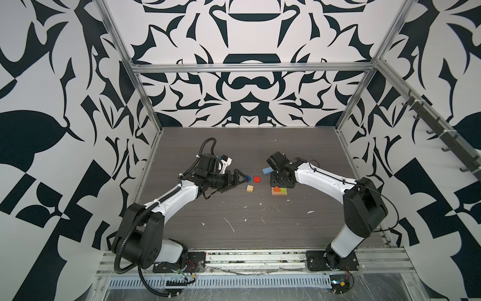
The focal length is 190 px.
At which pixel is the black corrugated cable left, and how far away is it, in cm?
(176, 187), 57.1 cm
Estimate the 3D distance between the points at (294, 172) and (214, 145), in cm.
33.0
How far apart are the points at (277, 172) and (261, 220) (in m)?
0.234
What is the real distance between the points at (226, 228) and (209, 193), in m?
0.217
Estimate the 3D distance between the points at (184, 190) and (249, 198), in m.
0.435
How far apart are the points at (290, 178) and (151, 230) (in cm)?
44.7
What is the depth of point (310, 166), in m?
0.614
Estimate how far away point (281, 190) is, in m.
0.925
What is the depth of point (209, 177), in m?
0.725
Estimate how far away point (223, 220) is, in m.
0.864
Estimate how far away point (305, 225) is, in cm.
85.5
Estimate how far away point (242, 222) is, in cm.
86.1
